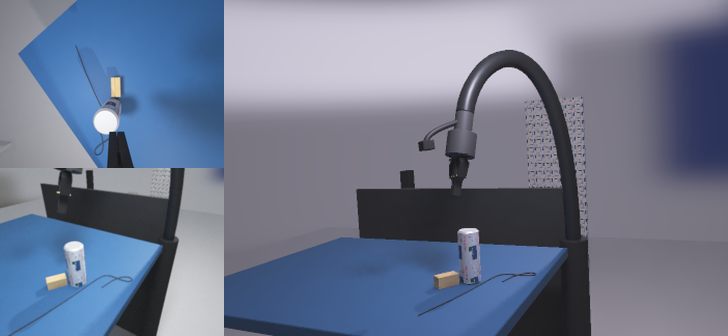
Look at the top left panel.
**How much farther forward along the approach axis is the can located at (108, 116) than the fingertips? (Unit: inches)**
About 3.3 inches.

**Check whether the end effector's approach axis comes within 1.3 inches of the block located at (115, 86). Yes or no?**
Yes.

**Along the gripper's forward direction, how far do the fingertips have left to the block located at (115, 86)? (Unit: inches)**
About 7.7 inches.

